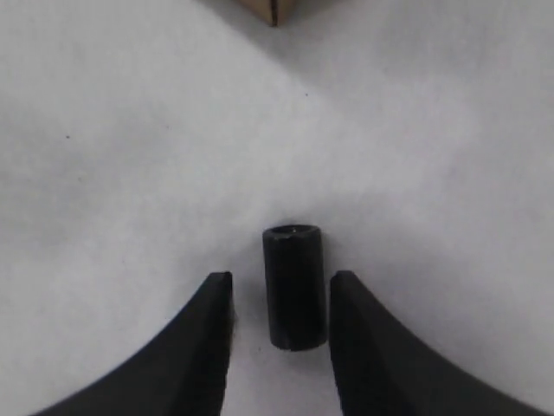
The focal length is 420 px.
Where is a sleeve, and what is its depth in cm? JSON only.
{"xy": [294, 287], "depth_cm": 12.2}
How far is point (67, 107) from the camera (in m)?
0.135
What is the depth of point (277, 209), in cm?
13.9
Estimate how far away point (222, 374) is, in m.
0.090
